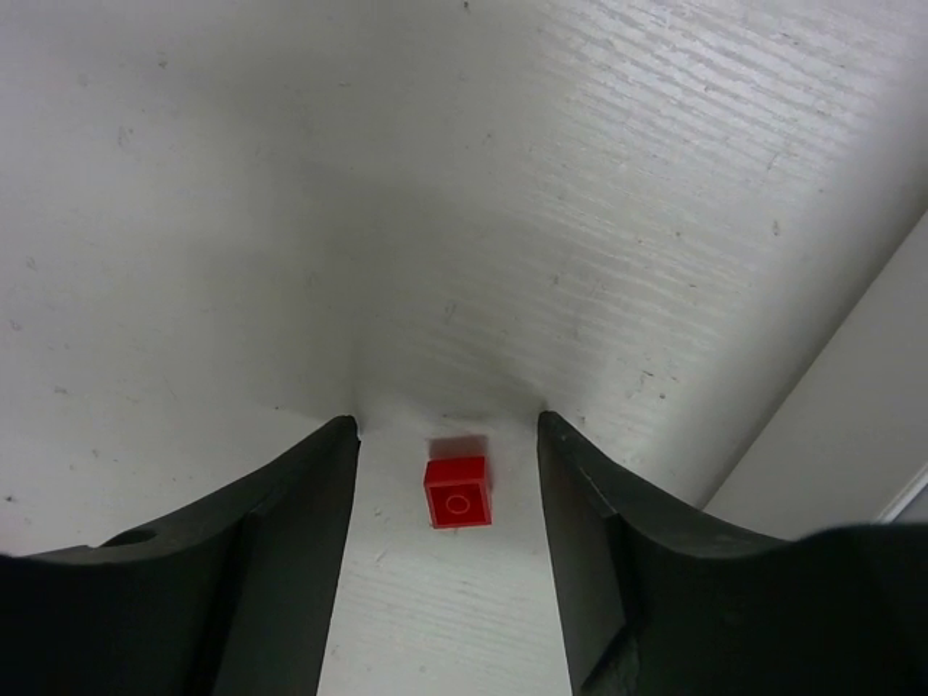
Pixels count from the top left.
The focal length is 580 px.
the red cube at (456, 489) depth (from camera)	152 millimeters
